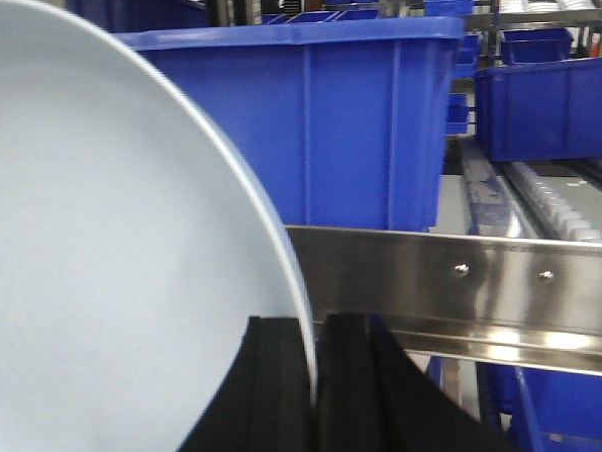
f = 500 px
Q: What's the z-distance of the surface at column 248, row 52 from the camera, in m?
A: The depth is 0.367 m.
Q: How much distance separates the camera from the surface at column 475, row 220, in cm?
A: Estimated at 49.4 cm.
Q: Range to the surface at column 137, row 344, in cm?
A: 15.0 cm, roughly.
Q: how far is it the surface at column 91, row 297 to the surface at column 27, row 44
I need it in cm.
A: They're about 7.2 cm apart.
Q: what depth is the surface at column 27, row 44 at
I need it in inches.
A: 4.7 in, roughly.
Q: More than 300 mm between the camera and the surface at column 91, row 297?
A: No
